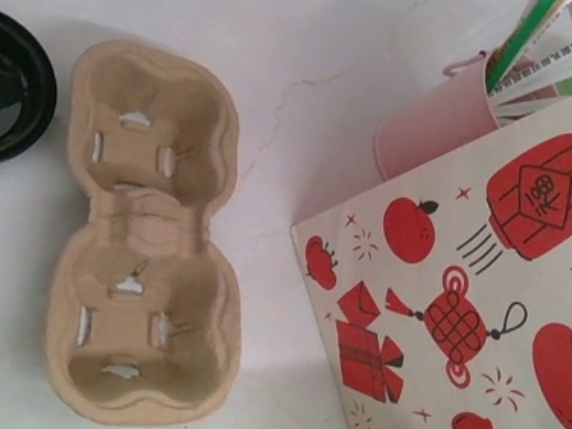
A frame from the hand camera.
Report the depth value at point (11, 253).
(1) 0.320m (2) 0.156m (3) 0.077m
(1) 0.320m
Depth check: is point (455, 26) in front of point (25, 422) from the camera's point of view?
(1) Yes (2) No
(2) No
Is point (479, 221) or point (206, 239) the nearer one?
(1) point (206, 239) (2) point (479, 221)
(2) point (479, 221)
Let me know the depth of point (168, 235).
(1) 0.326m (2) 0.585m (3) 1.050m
(1) 0.326m
